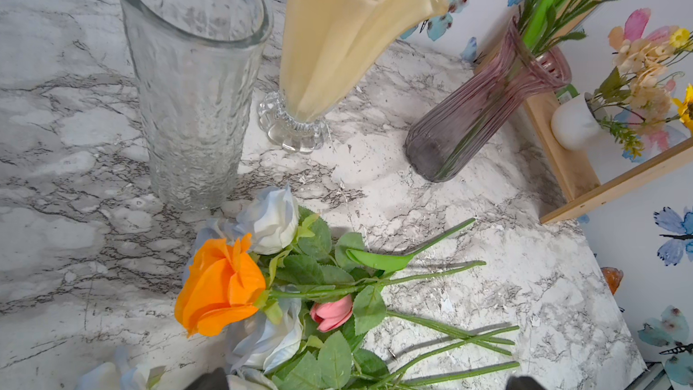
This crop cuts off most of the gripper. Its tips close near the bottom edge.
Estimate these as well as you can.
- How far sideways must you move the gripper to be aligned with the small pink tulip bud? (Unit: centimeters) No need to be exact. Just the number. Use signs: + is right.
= -3
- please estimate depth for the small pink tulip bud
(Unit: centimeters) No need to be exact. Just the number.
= 26
